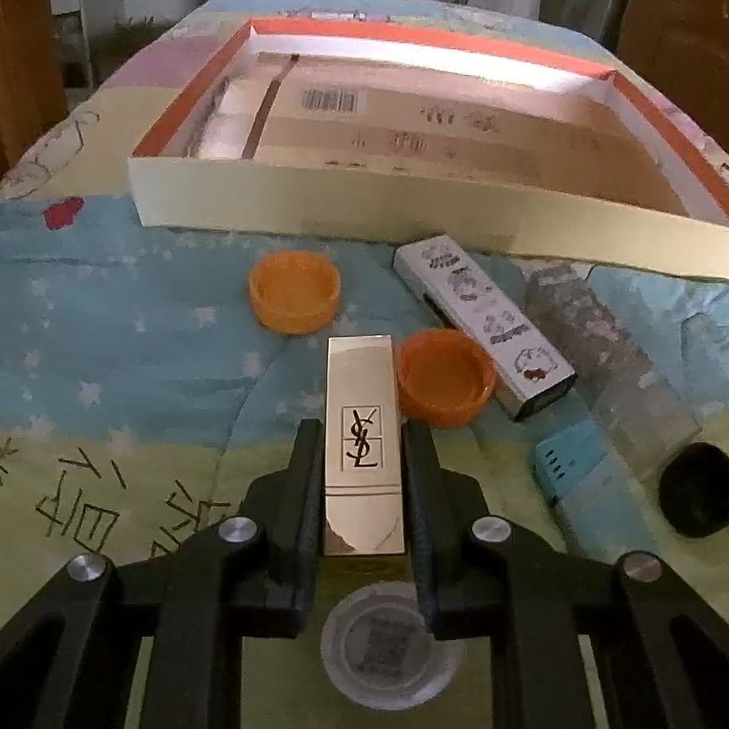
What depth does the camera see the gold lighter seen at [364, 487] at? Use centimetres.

10.4 centimetres, roughly.

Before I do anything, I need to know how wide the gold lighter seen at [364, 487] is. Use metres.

0.017 metres

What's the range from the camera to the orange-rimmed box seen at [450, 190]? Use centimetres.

18.1 centimetres, roughly.

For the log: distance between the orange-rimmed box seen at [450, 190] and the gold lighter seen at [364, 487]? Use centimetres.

About 11.8 centimetres apart.

